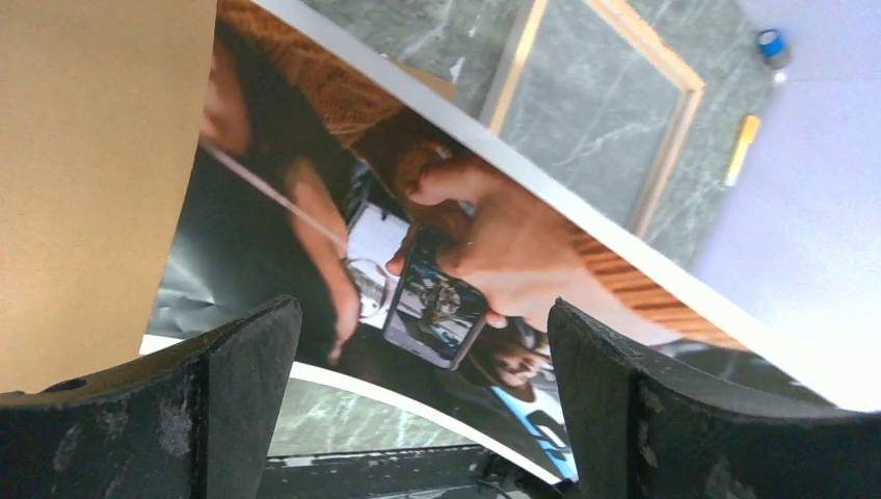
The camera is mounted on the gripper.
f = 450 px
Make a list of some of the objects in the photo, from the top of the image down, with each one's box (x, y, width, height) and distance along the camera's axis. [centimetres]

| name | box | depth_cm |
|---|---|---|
| wooden picture frame | [479, 0, 226, 237] | 63.4 |
| brown cardboard sheet | [0, 0, 216, 392] | 29.0 |
| brown cardboard sheet | [392, 60, 64, 42] | 42.3 |

